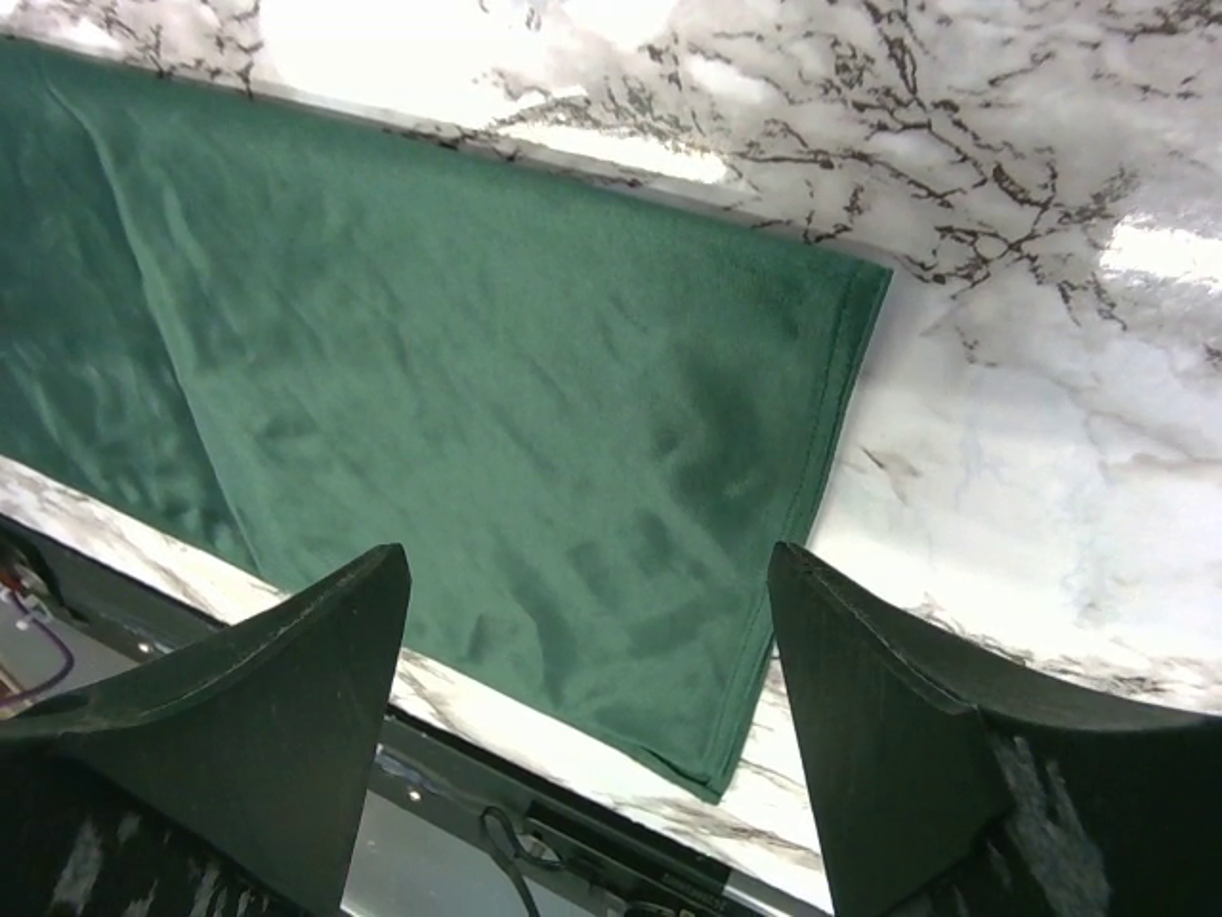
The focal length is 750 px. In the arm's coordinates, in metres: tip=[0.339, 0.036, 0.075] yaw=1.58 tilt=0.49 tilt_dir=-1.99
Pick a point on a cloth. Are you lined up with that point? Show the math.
Cloth: pixel (308, 339)
Where the gripper would land: (695, 403)
Gap right in the picture: about -0.132 m
Gap up in the picture: about -0.011 m (measured parallel to the ground, though from here the point appears above the landing spot)
Picture right, in the arm's axes = (cos(yaw), sin(yaw)) = (cos(1.58), sin(1.58)) = (-0.009, 1.000)
Picture up, in the arm's axes = (-sin(yaw), cos(yaw)) = (-1.000, -0.009)
Move = gap right * picture right + gap up * picture up = -0.132 * (-0.009, 1.000) + (-0.011) * (-1.000, -0.009) = (0.012, -0.132) m
New position = tip + move = (0.339, 0.036) + (0.012, -0.132) = (0.351, -0.096) m
Distance to move = sqrt(0.012^2 + (-0.132)^2) = 0.133 m
Lined up (within 0.02 m)? 0.133 >= 0.02, so no
